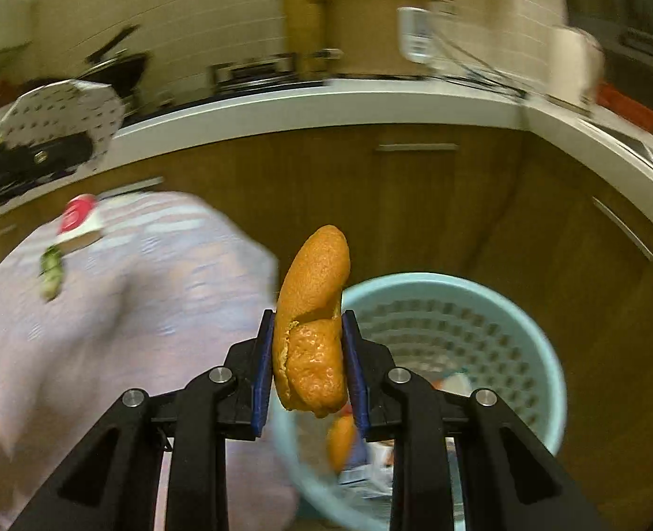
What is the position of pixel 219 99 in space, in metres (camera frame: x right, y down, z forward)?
(-0.172, -0.269, 0.393)

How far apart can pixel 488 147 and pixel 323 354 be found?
51.6cm

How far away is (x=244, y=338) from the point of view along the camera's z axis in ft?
0.693

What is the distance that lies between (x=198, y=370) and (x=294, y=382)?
0.135m

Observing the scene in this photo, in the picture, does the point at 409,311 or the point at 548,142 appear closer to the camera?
the point at 409,311

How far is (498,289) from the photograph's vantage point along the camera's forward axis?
60.1 cm

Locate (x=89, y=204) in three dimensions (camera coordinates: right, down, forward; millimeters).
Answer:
(-344, -85, 311)

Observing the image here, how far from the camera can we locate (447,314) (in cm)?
31.9

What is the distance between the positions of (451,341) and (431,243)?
285 mm

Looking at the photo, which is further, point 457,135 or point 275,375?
point 457,135

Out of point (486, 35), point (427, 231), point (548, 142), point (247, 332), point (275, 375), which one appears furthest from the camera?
point (486, 35)

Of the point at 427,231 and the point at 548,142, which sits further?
the point at 427,231

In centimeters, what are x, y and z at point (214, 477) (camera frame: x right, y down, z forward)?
(-2.2, 4.3, 4.4)

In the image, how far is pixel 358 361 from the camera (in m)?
0.084

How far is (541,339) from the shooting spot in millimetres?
228

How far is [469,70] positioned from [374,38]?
0.397 meters

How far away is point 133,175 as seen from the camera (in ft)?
1.291

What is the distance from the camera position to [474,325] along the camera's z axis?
0.992 ft

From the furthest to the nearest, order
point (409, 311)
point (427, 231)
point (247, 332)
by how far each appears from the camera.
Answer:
point (427, 231) → point (409, 311) → point (247, 332)

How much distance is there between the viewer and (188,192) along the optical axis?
437 millimetres

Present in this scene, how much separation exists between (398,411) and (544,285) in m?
0.562

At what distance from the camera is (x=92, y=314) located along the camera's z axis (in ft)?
0.712

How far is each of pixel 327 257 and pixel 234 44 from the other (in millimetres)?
948
